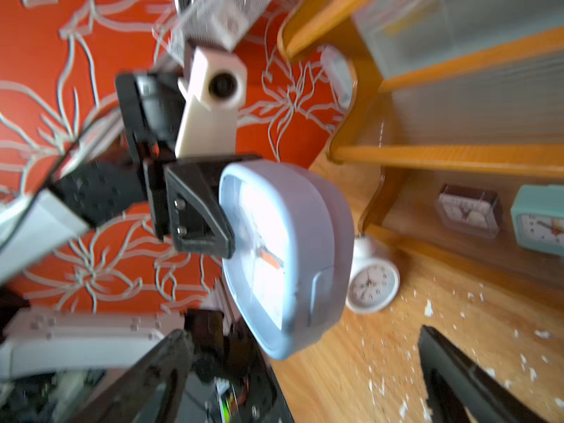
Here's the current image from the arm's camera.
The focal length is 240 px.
(1) Please estimate how far the white round clock at x=374, y=275 lies ahead of the gripper tips along its pointing axis. Answer in cm.
Solution: 18.4 centimetres
(2) Relative to the gripper, how far over to the left or right is the teal clock at x=562, y=216 in cm?
Solution: right by 22.1 centimetres
(3) Is the white round clock at x=374, y=275 positioned to the left or right of the gripper in this frame?
Solution: right
(4) How much approach distance remains between the fingertips and the teal clock at x=562, y=216 in cm?
Solution: 11.7 centimetres
